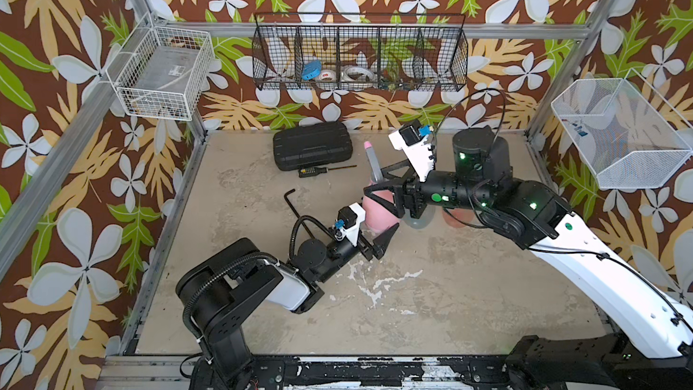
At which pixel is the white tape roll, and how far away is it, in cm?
(356, 75), 100.5 cm
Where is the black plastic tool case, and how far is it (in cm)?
(321, 143), 112.9 cm
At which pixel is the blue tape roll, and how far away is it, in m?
(311, 70), 0.966 m
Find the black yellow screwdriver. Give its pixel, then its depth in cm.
(305, 172), 109.5 cm
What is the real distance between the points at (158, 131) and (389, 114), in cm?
73.0
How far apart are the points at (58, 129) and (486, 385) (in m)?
1.01
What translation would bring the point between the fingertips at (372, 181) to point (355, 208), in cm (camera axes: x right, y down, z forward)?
-2.9, 5.6, 6.7
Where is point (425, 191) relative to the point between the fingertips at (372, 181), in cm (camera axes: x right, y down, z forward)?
7.9, 1.3, -7.7
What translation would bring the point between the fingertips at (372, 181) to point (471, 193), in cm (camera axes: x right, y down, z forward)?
13.8, 1.3, -11.3
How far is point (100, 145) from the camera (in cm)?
76.7
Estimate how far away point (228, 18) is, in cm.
93.9
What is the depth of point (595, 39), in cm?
96.0
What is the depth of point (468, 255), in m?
0.94
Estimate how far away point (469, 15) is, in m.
0.94
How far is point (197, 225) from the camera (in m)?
1.00
